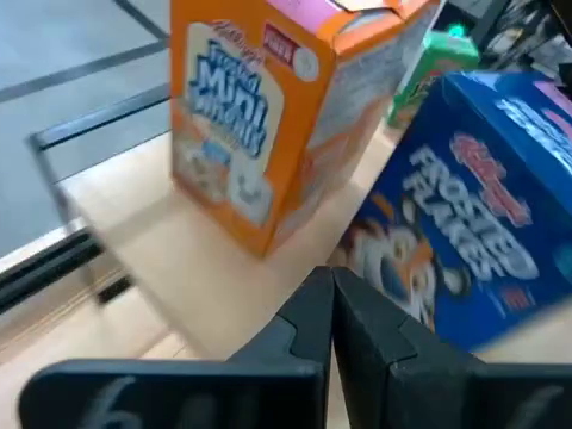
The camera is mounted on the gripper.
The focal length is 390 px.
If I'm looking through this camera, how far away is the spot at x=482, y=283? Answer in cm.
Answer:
11.2 cm.
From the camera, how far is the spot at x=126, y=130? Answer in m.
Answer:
1.547 m.
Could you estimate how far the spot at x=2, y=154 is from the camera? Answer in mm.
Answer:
1374 mm.
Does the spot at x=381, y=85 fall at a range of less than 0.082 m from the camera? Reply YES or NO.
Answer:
NO.
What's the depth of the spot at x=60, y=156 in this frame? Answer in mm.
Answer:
1414 mm.
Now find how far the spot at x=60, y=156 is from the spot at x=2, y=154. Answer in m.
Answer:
0.180 m.
